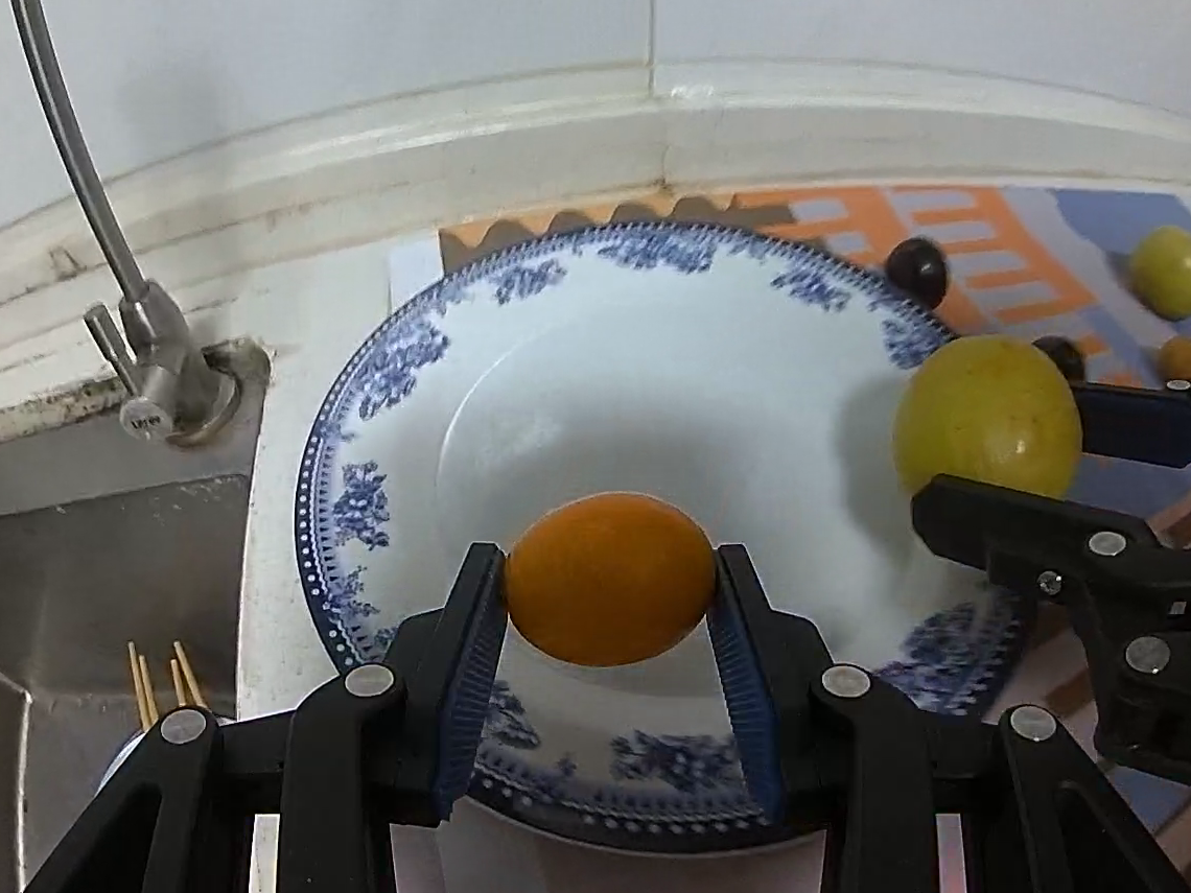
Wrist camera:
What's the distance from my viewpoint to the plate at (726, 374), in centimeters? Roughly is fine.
21
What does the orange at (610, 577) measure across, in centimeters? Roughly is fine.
4
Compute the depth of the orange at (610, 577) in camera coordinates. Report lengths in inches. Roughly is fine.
4
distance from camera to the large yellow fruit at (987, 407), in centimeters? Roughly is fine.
12
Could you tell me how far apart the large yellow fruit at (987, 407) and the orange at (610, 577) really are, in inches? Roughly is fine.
3
